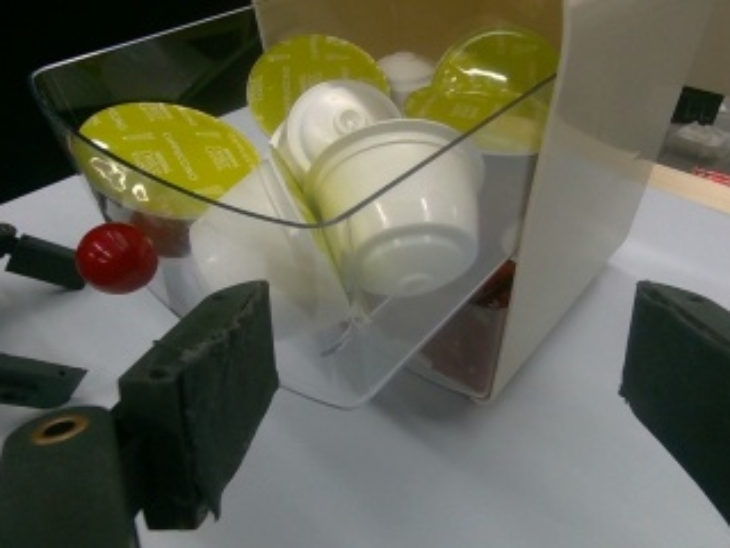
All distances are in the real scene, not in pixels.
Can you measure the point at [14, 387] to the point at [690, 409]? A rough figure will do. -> roughly 259 millimeters
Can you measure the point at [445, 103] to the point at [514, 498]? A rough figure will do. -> roughly 161 millimeters
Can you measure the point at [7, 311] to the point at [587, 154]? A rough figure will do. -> roughly 325 millimeters
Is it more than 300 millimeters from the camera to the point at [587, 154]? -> no
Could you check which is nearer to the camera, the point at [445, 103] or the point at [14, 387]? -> the point at [445, 103]
